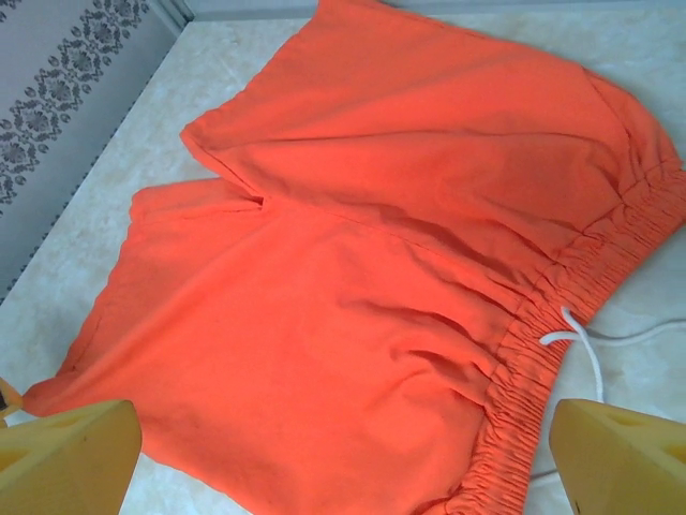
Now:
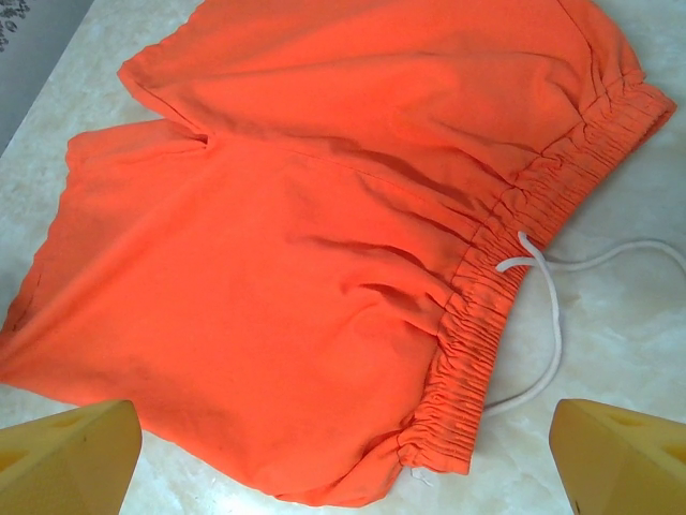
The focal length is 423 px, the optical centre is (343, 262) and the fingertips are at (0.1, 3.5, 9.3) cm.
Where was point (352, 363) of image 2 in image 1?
[400, 427]
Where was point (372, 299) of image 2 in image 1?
[420, 366]
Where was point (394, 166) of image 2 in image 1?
[442, 238]
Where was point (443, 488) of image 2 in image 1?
out of view
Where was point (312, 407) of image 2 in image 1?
[360, 467]
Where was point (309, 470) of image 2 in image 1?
out of view
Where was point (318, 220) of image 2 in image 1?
[368, 285]
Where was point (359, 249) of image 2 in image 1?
[407, 315]
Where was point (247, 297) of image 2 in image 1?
[297, 355]
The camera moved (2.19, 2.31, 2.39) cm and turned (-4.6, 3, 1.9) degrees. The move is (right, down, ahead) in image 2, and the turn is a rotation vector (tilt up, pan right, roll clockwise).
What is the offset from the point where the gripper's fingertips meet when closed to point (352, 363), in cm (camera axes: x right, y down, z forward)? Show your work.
Match in image 1: (400, 427)
Lens distortion: small
Corrected for the turn = (400, 427) rotated by (4.6, -3, -1.9) degrees = (381, 387)
Disparity in x = 381 - 352 = 29 px
Pixels from centre = 381 - 343 = 38 px
Depth = (focal length · move right - pixels from centre · move ahead) / disparity = (423 · 2.19 - 38 · 2.39) / 29 = (926.37 - 90.82) / 29 = 835.55 / 29 = 28.8 cm
Right of the camera = (x - centre x) · depth / focal length = (352 - 343) · 28.8 / 423 = 0.6 cm
Down from the camera = (y - centre y) · depth / focal length = (363 - 262) · 28.8 / 423 = 6.9 cm
From the fingertips = (right, down, depth) - fingertips = (0.6, 6.9, 28.8) - (0.1, 3.5, 9.3) = (0.5, 3.4, 19.5) cm
Between the fingers? no
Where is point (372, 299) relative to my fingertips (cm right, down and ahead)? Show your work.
Match in image 1: (420, 366)
Lens distortion: small
Corrected for the turn = (420, 366) rotated by (4.6, -3, -1.9) degrees = (399, 328)
Disparity in y = 328 - 299 = 29 px
Pixels from centre = 328 - 262 = 66 px
Depth = (focal length · move down - pixels from centre · move ahead) / disparity = (423 · 2.31 - 66 · 2.39) / 29 = (977.13 - 157.74) / 29 = 819.39 / 29 = 28.3 cm
Right of the camera = (x - centre x) · depth / focal length = (372 - 343) · 28.3 / 423 = 1.9 cm
Down from the camera = (y - centre y) · depth / focal length = (299 - 262) · 28.3 / 423 = 2.5 cm
From the fingertips = (right, down, depth) - fingertips = (1.9, 2.5, 28.3) - (0.1, 3.5, 9.3) = (1.8, -1.0, 19.0) cm
Between the fingers? no
